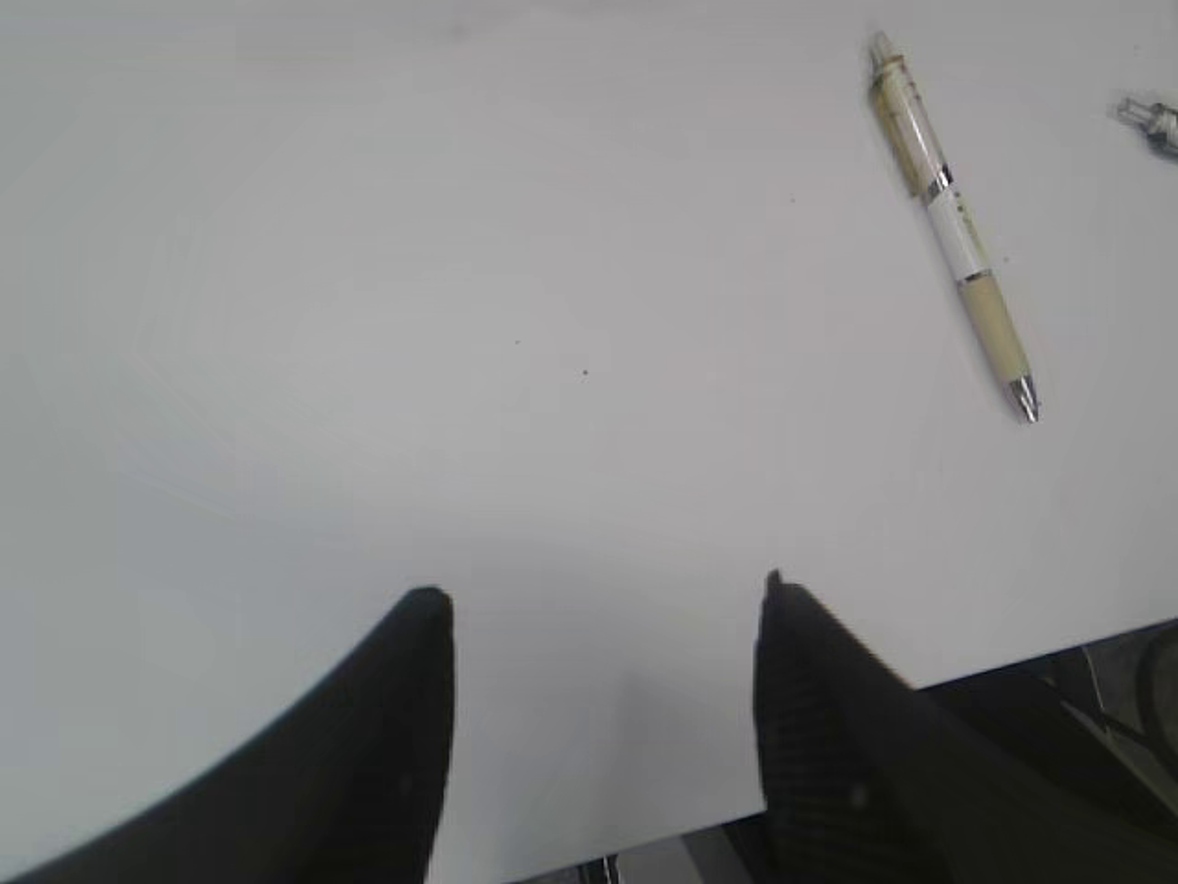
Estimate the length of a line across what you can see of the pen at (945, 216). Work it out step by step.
Physical size ≈ 14.8 cm
Edges: (871, 42), (1033, 421)
Size in the image = sqrt((1033 - 871)^2 + (421 - 42)^2) = 412 px
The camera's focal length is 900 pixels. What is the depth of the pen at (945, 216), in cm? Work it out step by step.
Depth = focal length * physical size / size in the image = 900 * 14.8 / 412 = 32.3 cm
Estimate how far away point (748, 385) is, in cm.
31.8
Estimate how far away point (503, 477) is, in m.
0.308
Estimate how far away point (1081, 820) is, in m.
0.069
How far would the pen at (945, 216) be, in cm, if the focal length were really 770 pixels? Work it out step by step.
Depth = focal length * physical size / size in the image = 770 * 14.8 / 412 = 27.7 cm
